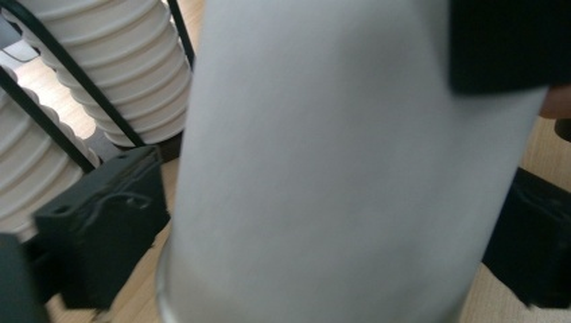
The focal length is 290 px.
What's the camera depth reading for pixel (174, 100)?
21.2 cm.
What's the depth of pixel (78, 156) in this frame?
18.2 cm.
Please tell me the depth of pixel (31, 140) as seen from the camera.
15.9 cm.
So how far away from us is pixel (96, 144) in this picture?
23.3 cm.
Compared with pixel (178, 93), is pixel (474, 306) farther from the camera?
Nope.
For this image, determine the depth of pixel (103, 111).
19.5 cm.
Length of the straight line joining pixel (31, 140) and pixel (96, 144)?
7.4 cm.
